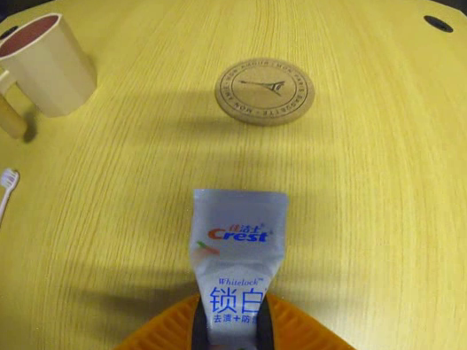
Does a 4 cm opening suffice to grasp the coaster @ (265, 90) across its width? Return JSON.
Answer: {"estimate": false}
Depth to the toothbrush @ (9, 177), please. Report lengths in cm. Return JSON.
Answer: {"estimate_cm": 22.6}
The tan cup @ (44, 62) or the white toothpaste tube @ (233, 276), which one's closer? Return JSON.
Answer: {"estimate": "white toothpaste tube"}
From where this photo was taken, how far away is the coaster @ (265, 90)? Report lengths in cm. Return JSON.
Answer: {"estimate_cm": 25.5}
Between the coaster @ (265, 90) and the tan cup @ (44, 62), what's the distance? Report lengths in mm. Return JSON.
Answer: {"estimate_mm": 209}
